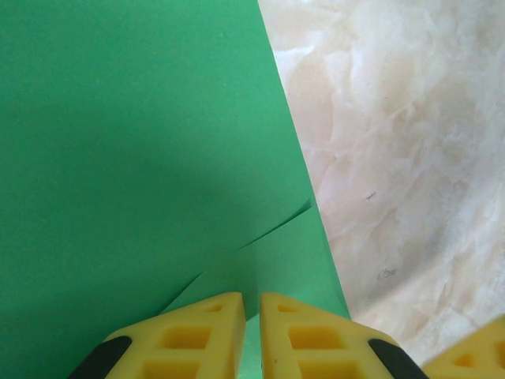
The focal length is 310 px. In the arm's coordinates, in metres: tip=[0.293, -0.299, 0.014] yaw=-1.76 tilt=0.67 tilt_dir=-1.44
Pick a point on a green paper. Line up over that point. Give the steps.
Green paper: at (288, 262)
Spot straight below the gripper: (247, 303)
Offset right in the image ≈ 0.016 m
Offset up in the image ≈ 0.009 m
Image right, in the arm's axes = (cos(yaw), sin(yaw)) = (cos(-1.76), sin(-1.76)) = (-0.188, -0.982)
Image up, in the arm's axes = (-sin(yaw), cos(yaw)) = (0.982, -0.188)
Move = offset right * image right + offset up * image up = 0.016 * (-0.188, -0.982) + 0.009 * (0.982, -0.188) = (0.006, -0.017) m
New position = tip + move = (0.293, -0.299) + (0.006, -0.017) = (0.299, -0.316) m
Distance to move = sqrt(0.006^2 + (-0.017)^2) = 0.018 m
Lined up to begin with (within 0.02 m)? 0.018 < 0.02, so yes
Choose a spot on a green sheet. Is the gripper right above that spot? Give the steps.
Green sheet: at (151, 159)
Spot straight below the gripper: (247, 303)
Offset right in the image ≈ -0.025 m
Offset up in the image ≈ 0.046 m
Image right, in the arm's axes = (cos(yaw), sin(yaw)) = (cos(-1.76), sin(-1.76)) = (-0.188, -0.982)
Image up, in the arm's axes = (-sin(yaw), cos(yaw)) = (0.982, -0.188)
Move = offset right * image right + offset up * image up = -0.025 * (-0.188, -0.982) + 0.046 * (0.982, -0.188) = (0.050, 0.016) m
New position = tip + move = (0.293, -0.299) + (0.050, 0.016) = (0.343, -0.283) m
Distance to move = sqrt(0.050^2 + 0.016^2) = 0.052 m
Lined up (within 0.02 m)? 0.052 >= 0.02, so no
